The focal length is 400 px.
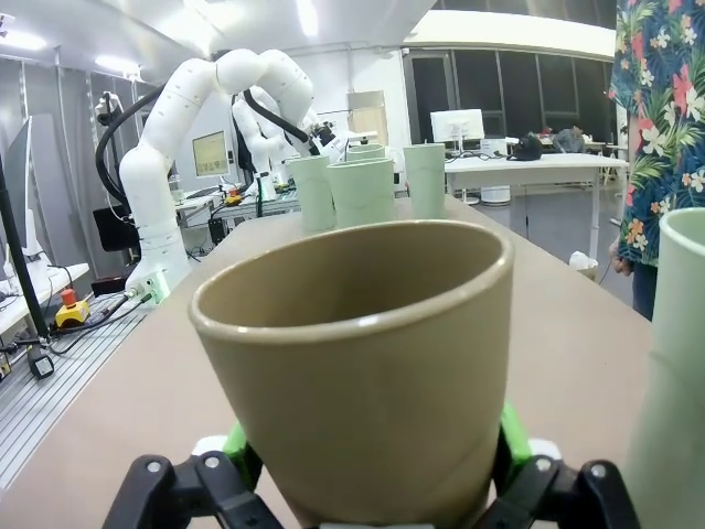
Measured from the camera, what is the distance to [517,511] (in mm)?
69

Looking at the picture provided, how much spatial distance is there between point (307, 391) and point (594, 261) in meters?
2.563

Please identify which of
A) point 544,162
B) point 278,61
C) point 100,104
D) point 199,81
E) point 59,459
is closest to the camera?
point 59,459

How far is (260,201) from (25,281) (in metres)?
1.866

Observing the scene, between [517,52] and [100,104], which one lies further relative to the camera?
[517,52]

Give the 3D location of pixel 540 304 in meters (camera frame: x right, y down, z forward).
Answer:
(0.213, 0.044, 0.415)

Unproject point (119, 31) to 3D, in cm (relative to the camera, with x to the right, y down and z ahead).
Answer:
(-242.1, -247.1, 314.7)

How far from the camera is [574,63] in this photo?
17.648 feet

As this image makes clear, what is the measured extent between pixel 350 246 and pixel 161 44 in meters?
5.150

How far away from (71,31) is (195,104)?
11.652 ft

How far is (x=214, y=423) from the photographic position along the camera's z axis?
0.291m

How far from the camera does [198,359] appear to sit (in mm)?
395

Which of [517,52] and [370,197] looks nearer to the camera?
[370,197]

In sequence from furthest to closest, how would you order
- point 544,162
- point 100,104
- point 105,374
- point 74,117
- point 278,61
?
point 74,117 → point 100,104 → point 544,162 → point 278,61 → point 105,374

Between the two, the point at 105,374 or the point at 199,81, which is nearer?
the point at 105,374

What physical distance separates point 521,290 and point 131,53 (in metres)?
5.118

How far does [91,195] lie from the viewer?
12.932ft

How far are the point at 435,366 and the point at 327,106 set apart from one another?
20.479 ft

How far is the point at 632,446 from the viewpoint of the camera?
13.4cm

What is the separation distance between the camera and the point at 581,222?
3.633 m

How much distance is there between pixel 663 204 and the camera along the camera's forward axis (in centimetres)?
52.0

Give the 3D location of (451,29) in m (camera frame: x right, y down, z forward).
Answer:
(1.480, -3.551, 5.120)

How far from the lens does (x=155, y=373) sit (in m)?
0.374
